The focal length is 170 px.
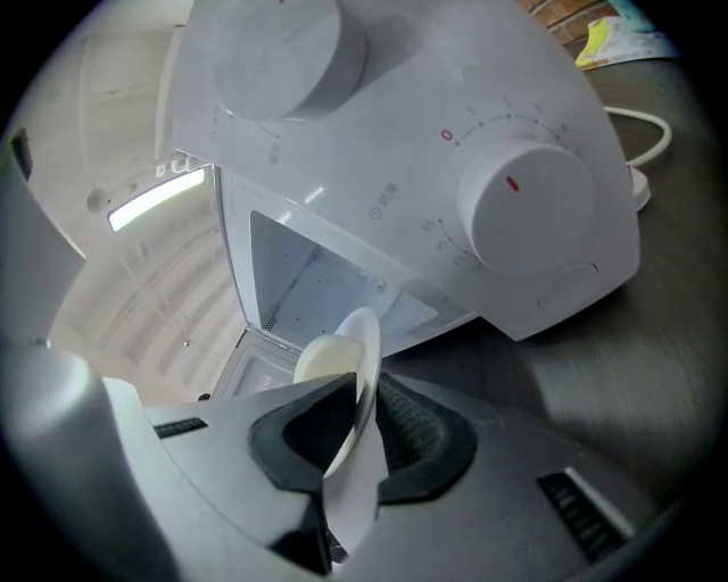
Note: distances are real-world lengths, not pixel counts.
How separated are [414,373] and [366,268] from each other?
0.15 m

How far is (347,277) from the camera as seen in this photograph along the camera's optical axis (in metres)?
0.49

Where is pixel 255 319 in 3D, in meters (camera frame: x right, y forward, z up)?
(-0.205, 0.281, -0.057)

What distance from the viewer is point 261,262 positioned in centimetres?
17.2

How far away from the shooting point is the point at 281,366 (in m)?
0.31

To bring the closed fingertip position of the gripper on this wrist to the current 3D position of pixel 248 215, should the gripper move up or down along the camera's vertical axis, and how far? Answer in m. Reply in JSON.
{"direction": "up", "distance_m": 0.110}

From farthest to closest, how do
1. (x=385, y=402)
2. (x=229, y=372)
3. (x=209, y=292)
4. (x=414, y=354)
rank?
(x=209, y=292) > (x=229, y=372) > (x=414, y=354) > (x=385, y=402)

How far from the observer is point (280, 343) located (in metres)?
0.33

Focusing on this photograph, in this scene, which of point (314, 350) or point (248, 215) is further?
point (314, 350)

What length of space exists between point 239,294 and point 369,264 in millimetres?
218

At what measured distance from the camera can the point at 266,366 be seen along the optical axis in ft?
0.98

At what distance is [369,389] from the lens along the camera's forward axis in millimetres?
82

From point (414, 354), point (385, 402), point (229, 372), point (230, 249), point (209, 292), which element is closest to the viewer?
point (385, 402)

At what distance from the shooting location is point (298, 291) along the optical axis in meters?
0.40

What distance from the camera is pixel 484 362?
128 millimetres

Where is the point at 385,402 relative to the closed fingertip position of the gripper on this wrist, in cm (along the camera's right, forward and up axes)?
(1.6, -3.2, -0.3)

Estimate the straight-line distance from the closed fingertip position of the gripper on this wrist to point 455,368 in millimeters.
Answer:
110

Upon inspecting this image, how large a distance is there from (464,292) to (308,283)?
1.298ft

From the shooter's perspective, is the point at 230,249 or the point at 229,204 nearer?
the point at 229,204

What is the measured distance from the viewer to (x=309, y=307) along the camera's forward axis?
0.40 metres

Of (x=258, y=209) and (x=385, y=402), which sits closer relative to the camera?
(x=385, y=402)

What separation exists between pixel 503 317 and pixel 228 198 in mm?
207

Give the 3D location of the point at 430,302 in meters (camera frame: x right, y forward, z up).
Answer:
(0.053, 0.136, -0.011)

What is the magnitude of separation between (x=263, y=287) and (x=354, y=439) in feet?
0.70

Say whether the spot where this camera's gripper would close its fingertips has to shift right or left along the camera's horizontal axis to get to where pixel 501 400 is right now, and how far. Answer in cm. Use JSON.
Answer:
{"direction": "right", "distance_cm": 11.1}

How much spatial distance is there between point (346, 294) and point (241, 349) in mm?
283

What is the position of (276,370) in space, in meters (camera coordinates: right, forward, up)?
(-0.183, 0.307, -0.165)
